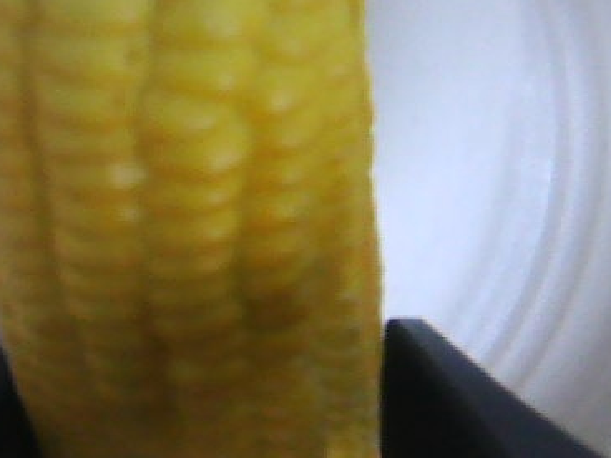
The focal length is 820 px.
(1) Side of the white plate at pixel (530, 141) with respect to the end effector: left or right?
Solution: Right
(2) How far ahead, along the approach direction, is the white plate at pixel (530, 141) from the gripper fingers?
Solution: Approximately 47 mm
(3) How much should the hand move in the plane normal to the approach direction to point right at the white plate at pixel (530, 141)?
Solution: 62 mm to the right, then 20 mm up
